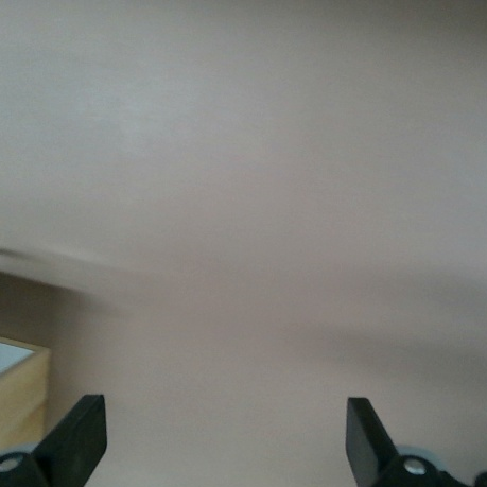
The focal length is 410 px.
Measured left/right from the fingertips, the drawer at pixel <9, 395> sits 11 in to the left.
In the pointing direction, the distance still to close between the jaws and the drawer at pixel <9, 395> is 12 in.
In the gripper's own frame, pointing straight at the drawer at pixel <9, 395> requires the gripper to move down.
